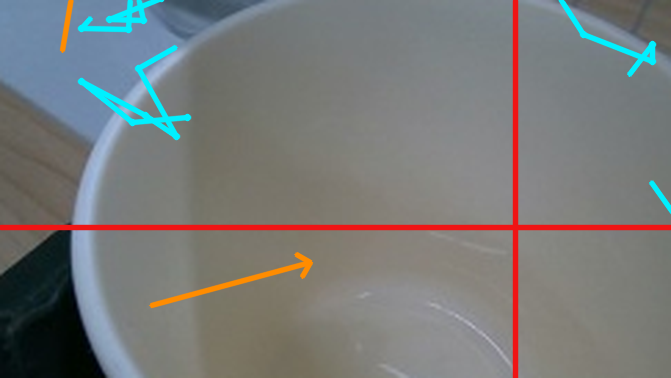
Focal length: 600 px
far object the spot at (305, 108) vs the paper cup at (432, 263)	The paper cup at (432, 263)
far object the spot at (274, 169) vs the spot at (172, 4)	The spot at (172, 4)
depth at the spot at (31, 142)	10 inches
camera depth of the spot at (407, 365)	5 inches
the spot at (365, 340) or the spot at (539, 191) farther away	The spot at (365, 340)
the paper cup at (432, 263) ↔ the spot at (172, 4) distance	7 inches
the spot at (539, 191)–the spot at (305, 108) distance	2 inches
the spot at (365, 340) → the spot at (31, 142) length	8 inches
